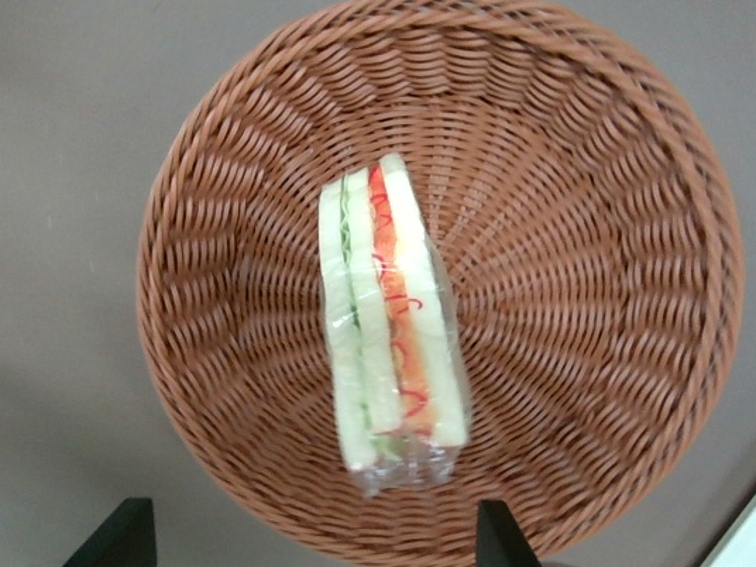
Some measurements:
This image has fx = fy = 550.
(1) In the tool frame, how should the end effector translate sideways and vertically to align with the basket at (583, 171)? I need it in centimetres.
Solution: right by 12.9 centimetres, up by 11.5 centimetres
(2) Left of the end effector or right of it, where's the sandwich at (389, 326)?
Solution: right
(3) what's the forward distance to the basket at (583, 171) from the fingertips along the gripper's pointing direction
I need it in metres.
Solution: 0.140 metres
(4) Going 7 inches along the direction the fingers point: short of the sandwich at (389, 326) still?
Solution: no
